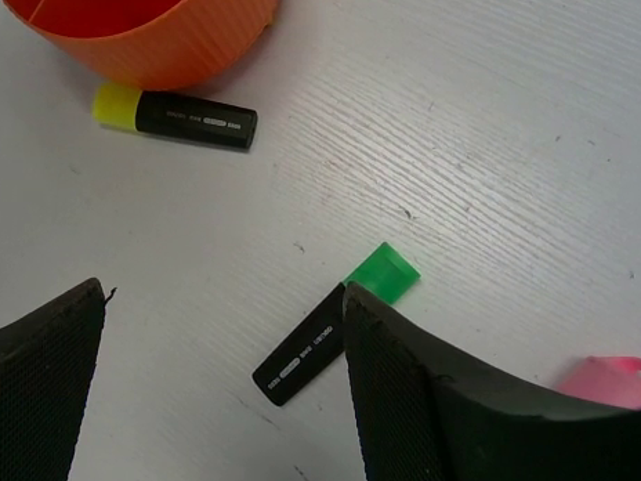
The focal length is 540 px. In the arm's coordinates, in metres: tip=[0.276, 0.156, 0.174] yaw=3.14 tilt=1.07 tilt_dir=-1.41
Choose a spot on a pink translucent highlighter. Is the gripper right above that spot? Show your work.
Pink translucent highlighter: pixel (633, 383)
Where the gripper would land: (314, 306)
Offset right in the picture: about 0.138 m
Offset up in the picture: about -0.034 m
Picture right, in the arm's axes = (cos(yaw), sin(yaw)) = (cos(3.14), sin(3.14)) = (-1.000, 0.002)
Picture up, in the arm's axes = (-sin(yaw), cos(yaw)) = (-0.002, -1.000)
Move = offset right * picture right + offset up * picture up = 0.138 * (-1.000, 0.002) + (-0.034) * (-0.002, -1.000) = (-0.138, 0.034) m
Target = tip + move = (0.276, 0.156) + (-0.138, 0.034) = (0.138, 0.190) m
Distance to move = sqrt((-0.138)^2 + 0.034^2) = 0.142 m
Lined up (within 0.02 m)? 0.142 >= 0.02, so no
